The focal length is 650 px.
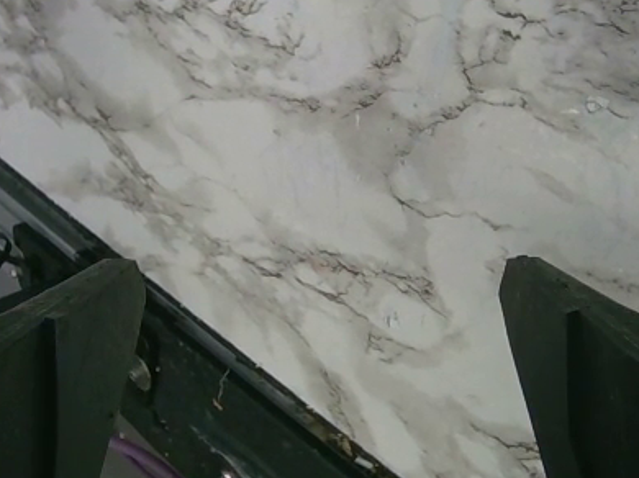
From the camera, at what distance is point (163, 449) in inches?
20.14

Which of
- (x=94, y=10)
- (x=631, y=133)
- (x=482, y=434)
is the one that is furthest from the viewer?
(x=94, y=10)

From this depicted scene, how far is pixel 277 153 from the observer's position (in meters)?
0.32

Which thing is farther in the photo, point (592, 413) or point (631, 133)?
point (631, 133)

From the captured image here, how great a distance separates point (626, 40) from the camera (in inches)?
7.48

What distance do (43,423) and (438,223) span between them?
0.19 metres

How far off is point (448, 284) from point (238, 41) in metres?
0.15

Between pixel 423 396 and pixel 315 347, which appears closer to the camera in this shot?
pixel 423 396

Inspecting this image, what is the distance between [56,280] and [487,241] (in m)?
0.40

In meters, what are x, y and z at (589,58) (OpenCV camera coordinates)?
(0.087, -0.058, 0.200)

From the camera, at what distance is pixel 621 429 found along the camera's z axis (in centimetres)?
8.7

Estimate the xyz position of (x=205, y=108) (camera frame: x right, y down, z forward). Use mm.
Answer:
(-60, -70, 342)

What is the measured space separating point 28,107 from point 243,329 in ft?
0.83

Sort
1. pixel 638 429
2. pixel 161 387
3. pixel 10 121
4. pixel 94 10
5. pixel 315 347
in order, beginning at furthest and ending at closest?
pixel 10 121 → pixel 161 387 → pixel 94 10 → pixel 315 347 → pixel 638 429

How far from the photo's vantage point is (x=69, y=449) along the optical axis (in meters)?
0.12

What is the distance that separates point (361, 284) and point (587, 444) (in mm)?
207

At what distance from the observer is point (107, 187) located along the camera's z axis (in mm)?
444

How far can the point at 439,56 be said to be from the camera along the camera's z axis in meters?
0.24

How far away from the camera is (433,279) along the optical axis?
0.904ft

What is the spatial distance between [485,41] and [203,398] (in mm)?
318

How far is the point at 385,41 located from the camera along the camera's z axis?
0.25 m

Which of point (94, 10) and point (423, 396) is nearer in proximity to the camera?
point (423, 396)

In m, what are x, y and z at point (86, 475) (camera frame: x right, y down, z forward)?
(-0.043, 0.043, 0.122)
